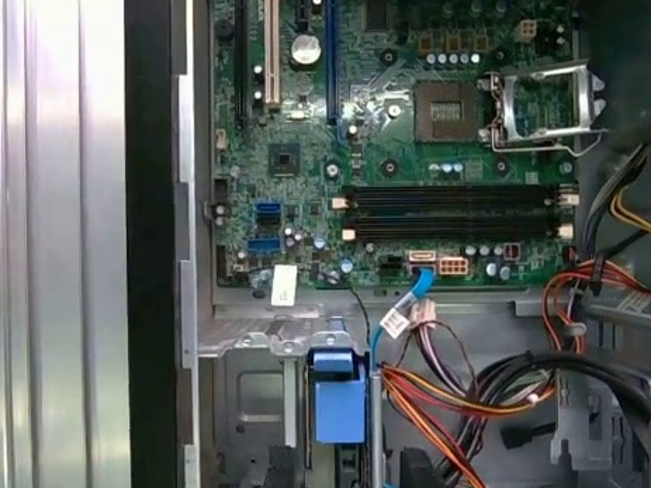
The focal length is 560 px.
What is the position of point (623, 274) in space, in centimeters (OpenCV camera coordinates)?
(18.2, 1.9, 34.1)

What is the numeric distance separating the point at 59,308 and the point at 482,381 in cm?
29.6

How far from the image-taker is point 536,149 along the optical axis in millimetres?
372

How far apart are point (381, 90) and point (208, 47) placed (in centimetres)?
12.2

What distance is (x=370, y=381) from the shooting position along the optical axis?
0.812 feet

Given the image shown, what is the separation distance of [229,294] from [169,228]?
0.542 ft

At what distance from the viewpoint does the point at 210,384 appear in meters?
0.39

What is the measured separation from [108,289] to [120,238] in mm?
37

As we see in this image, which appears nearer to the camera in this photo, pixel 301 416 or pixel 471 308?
pixel 301 416

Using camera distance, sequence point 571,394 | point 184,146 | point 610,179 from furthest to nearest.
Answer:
point 610,179
point 571,394
point 184,146

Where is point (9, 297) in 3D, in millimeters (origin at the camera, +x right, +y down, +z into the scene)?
(-229, 39, 394)

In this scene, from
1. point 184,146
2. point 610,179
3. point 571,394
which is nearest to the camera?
point 184,146

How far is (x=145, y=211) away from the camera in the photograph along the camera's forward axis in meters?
0.22

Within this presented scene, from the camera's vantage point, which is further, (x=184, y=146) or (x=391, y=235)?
(x=391, y=235)

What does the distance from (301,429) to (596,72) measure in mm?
295

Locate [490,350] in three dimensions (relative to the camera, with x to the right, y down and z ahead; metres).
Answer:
(0.115, 0.075, 0.388)

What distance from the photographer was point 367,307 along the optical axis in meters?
0.39

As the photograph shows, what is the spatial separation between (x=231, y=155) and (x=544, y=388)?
0.824 ft

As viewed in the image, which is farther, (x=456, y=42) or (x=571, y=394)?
(x=456, y=42)

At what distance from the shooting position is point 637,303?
0.34m

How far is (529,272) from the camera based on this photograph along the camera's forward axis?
1.241 ft

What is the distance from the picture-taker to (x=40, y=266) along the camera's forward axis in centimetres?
39.4

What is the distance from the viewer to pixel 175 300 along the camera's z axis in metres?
0.22
